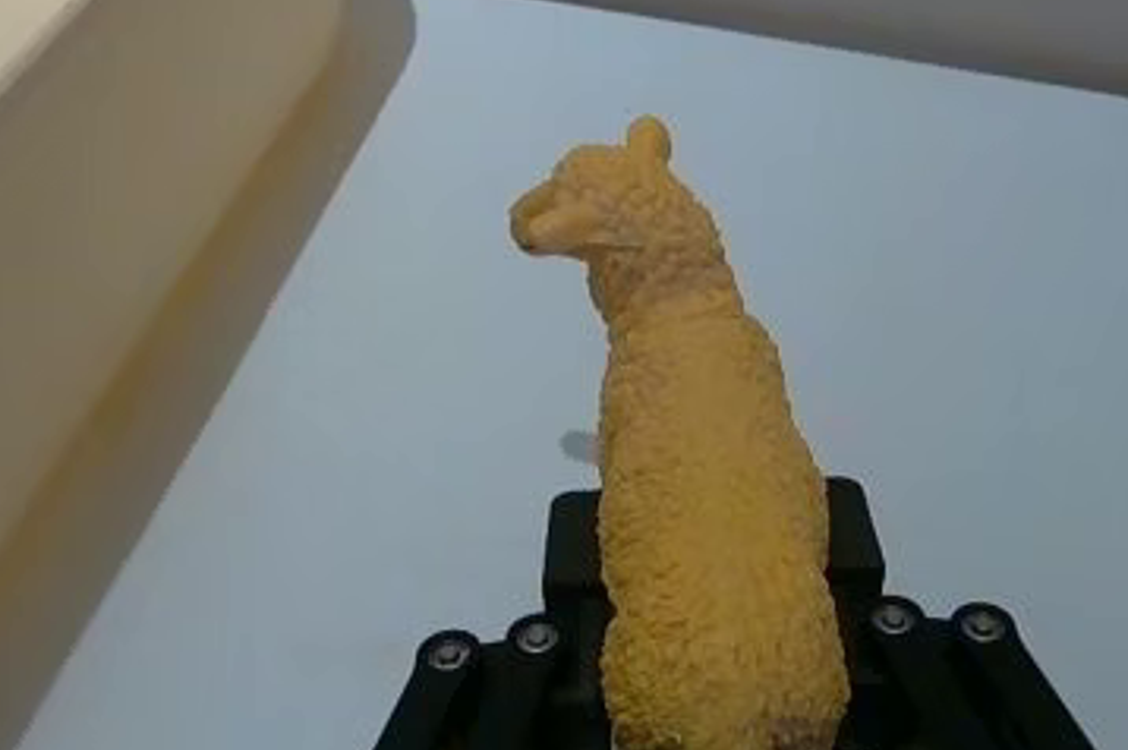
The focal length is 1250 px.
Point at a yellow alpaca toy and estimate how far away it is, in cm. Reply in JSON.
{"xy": [726, 682], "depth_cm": 14.1}
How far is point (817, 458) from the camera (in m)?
0.23
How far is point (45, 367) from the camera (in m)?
0.19
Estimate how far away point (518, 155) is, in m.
0.27
